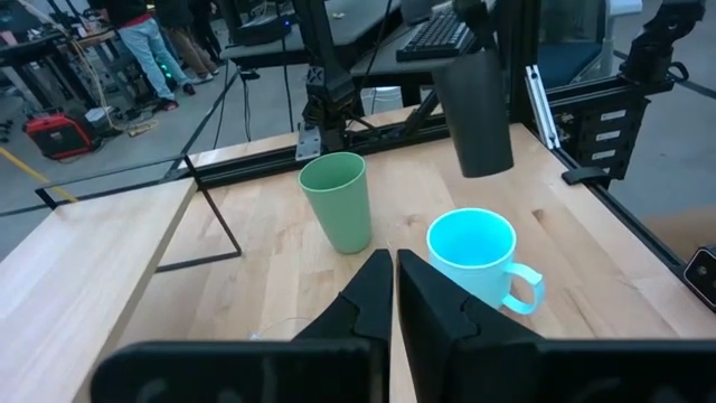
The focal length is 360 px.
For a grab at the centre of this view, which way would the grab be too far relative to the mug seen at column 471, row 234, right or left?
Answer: left
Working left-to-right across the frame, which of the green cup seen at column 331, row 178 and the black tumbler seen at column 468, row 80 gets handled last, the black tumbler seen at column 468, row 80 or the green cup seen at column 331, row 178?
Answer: the black tumbler
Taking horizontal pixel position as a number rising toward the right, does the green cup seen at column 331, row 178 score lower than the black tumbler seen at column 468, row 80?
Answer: yes
